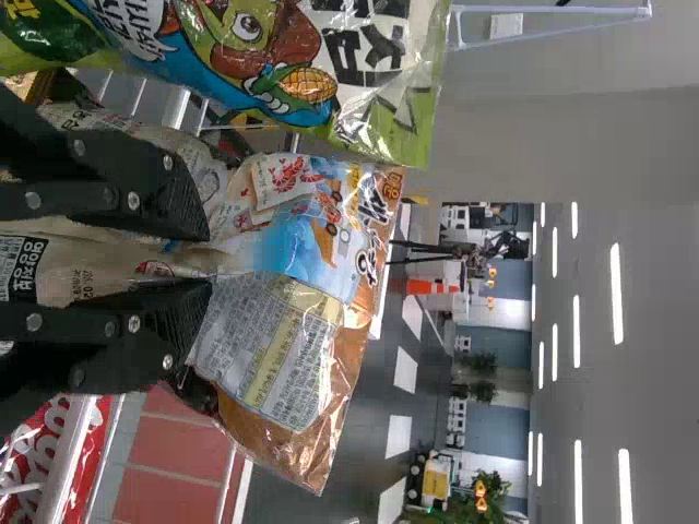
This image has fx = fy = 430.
dist the surface at (475, 72) to the surface at (93, 334) ... 1.61 meters
dist the surface at (394, 442) to the surface at (537, 144) ... 4.40 meters
dist the surface at (455, 401) to the surface at (288, 307) ... 8.41 meters
